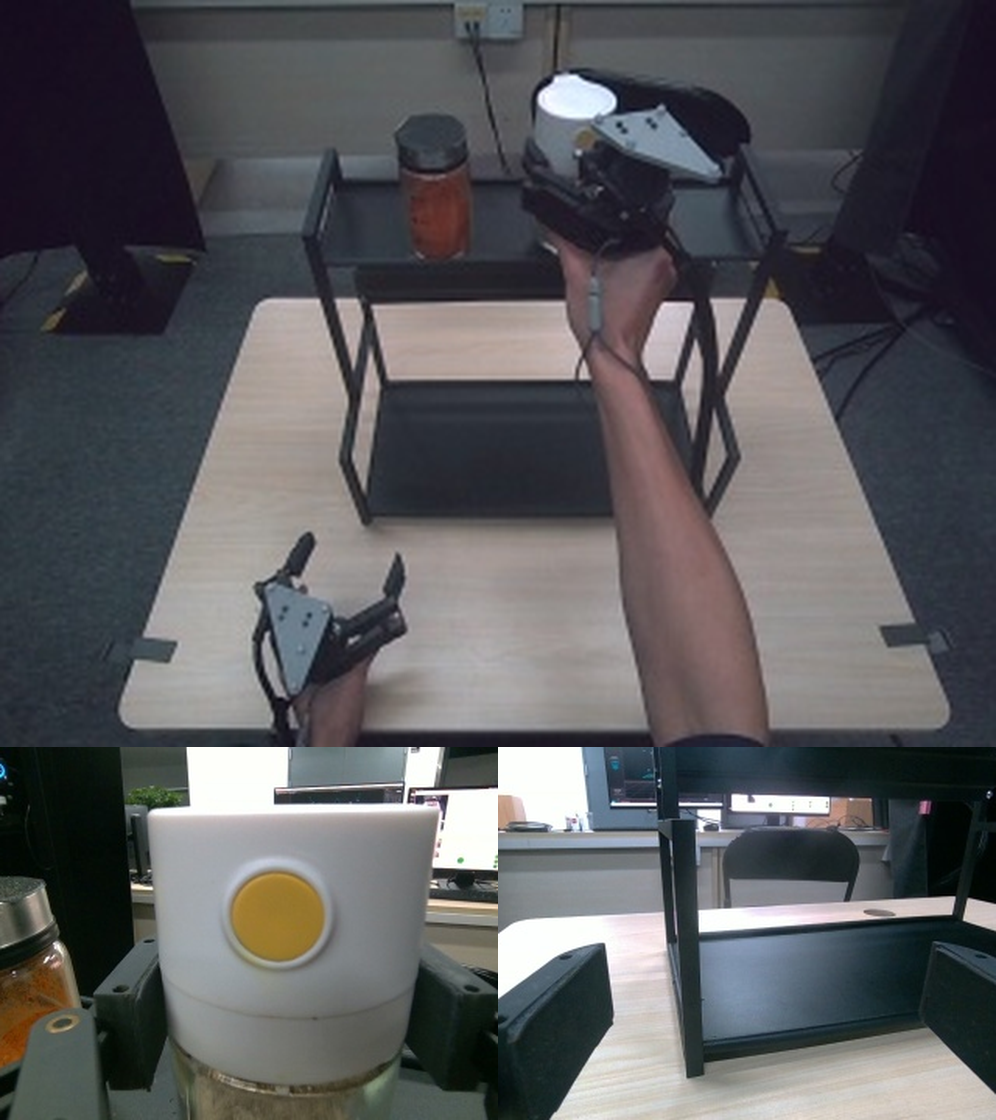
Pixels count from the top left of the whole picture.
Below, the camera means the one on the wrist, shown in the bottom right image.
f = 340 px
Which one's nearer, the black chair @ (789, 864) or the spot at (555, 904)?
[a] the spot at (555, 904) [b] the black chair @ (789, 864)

[b] the black chair @ (789, 864)

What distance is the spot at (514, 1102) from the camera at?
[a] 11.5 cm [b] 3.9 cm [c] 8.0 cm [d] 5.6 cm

[d] 5.6 cm

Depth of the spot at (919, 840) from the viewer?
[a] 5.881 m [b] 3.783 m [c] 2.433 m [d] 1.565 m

[d] 1.565 m

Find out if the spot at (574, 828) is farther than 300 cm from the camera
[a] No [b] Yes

[a] No

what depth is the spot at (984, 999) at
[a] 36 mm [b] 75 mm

[b] 75 mm

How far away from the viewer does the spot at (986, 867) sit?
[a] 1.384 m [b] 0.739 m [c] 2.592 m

[a] 1.384 m

